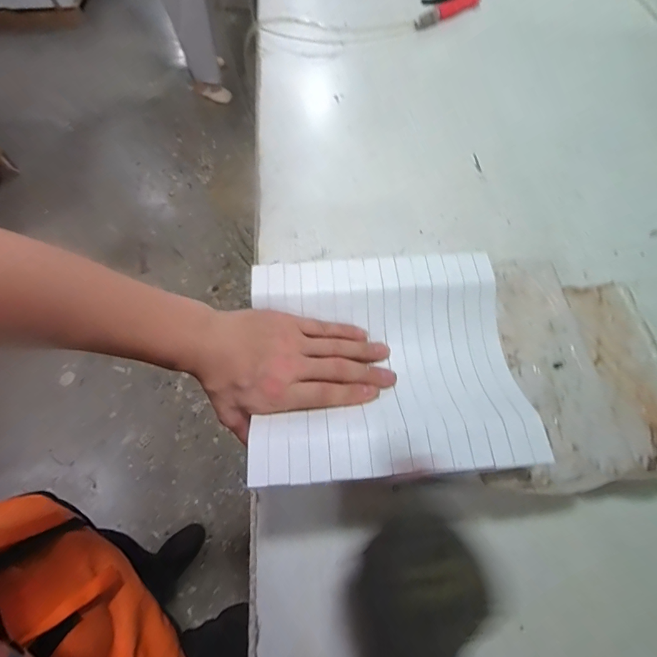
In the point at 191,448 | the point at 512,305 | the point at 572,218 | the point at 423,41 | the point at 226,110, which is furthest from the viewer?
the point at 226,110

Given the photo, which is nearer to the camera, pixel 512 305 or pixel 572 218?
pixel 512 305

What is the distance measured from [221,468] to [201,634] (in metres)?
0.584

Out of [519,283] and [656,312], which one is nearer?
[519,283]

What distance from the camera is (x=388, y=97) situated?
68.7 cm

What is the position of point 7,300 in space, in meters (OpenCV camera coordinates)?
(-0.194, -0.017, 0.214)

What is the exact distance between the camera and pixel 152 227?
1.691 m

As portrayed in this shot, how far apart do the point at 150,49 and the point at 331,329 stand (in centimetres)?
276.1

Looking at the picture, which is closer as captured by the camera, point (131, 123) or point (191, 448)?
point (191, 448)

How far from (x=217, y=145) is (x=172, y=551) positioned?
6.142ft

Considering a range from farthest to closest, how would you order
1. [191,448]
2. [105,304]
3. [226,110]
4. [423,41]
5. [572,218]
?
[226,110] > [191,448] > [423,41] > [572,218] > [105,304]

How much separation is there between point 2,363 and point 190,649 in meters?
1.345

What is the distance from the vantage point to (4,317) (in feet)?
0.712

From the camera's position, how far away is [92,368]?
1383 mm

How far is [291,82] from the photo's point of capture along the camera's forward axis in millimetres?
695

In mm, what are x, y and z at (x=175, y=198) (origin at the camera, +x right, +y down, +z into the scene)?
(-752, -638, 1732)

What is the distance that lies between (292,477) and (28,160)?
2769 millimetres

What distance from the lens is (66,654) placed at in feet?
1.357

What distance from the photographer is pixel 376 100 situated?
683 mm

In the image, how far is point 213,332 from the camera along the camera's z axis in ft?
0.935

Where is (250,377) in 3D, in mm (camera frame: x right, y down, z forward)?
(-63, 39, 284)

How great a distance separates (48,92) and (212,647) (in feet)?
8.877

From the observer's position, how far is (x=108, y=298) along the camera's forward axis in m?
0.243
